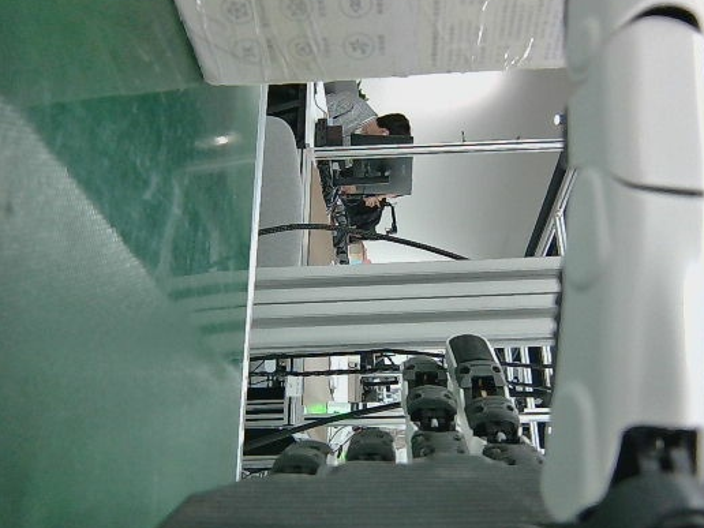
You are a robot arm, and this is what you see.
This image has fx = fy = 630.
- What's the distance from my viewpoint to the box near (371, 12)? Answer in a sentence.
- The depth of the box near (371, 12) is 21.5 cm.
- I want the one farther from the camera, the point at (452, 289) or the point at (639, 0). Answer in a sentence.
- In this photo, of the point at (452, 289) and the point at (639, 0), the more distant one is the point at (452, 289).
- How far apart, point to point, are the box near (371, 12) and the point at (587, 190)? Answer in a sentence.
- The direct distance between the box near (371, 12) and the point at (587, 190) works out to 16.4 cm.
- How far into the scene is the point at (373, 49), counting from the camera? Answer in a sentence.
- The range from the camera to the point at (373, 49) is 22.7 cm.
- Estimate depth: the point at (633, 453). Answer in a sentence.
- The point at (633, 453) sits 6.1 cm from the camera.
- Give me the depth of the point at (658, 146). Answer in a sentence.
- The point at (658, 146) appears at a camera distance of 6.7 cm.
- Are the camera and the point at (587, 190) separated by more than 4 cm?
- yes
